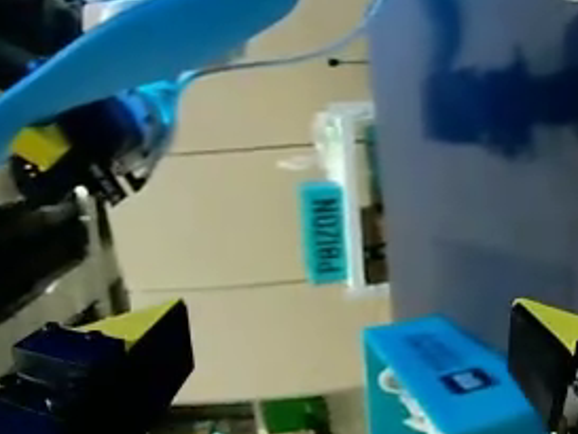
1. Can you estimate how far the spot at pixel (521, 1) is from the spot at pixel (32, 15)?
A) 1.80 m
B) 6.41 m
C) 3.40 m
B
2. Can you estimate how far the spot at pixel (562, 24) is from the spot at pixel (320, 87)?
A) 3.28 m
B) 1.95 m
B
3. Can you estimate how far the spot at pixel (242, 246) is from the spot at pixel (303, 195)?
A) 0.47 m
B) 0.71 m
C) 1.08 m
B
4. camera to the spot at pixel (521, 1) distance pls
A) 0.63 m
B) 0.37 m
B
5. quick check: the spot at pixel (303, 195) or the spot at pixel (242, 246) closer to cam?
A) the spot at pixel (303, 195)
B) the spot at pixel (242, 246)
A
